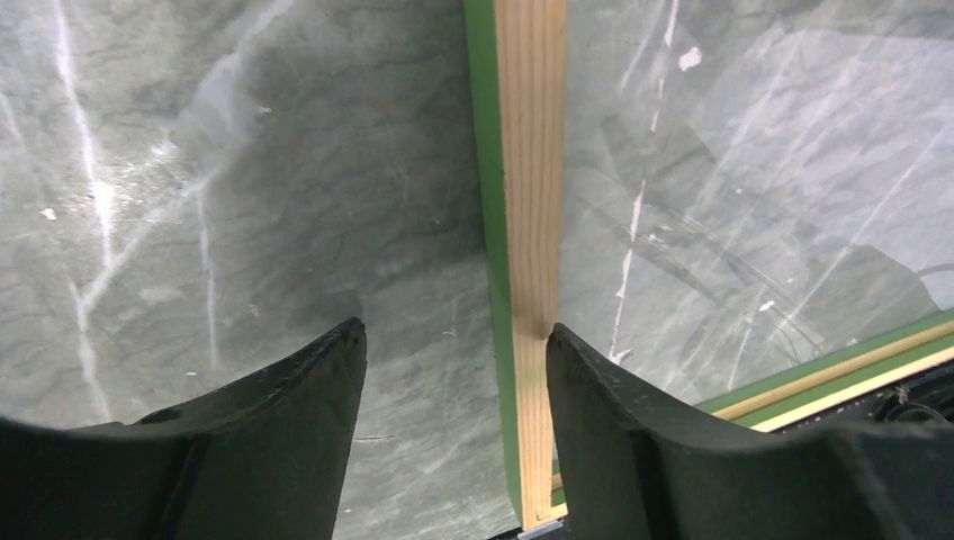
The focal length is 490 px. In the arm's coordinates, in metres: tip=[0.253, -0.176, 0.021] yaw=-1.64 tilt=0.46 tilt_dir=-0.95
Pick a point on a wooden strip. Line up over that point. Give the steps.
Wooden strip: at (531, 289)
Where the gripper would land: (442, 303)
Gap right in the picture ≈ 0.022 m
Gap up in the picture ≈ 0.013 m
Picture right, in the arm's axes = (cos(yaw), sin(yaw)) = (cos(-1.64), sin(-1.64)) = (-0.069, -0.998)
Picture up, in the arm's axes = (-sin(yaw), cos(yaw)) = (0.998, -0.069)
Move = gap right * picture right + gap up * picture up = 0.022 * (-0.069, -0.998) + 0.013 * (0.998, -0.069) = (0.011, -0.023) m
Target = tip + move = (0.253, -0.176) + (0.011, -0.023) = (0.264, -0.199) m
Distance to move = sqrt(0.011^2 + (-0.023)^2) = 0.025 m
Already lined up (within 0.02 m)? 0.025 >= 0.02, so no
